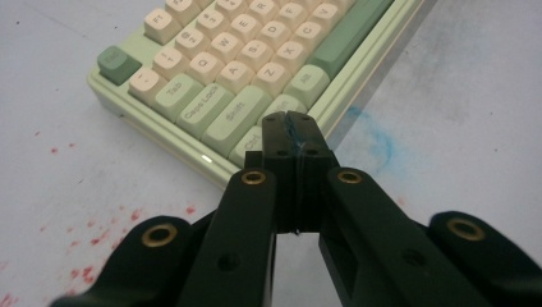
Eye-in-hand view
- 3D distance between the point at 336,60 and the point at 304,293: 12.1 cm
- deeper of the point at 336,60 and the point at 68,30: the point at 68,30
- closer one (the point at 122,133, the point at 136,104): the point at 136,104
- the point at 304,293 depth value: 12.8 cm
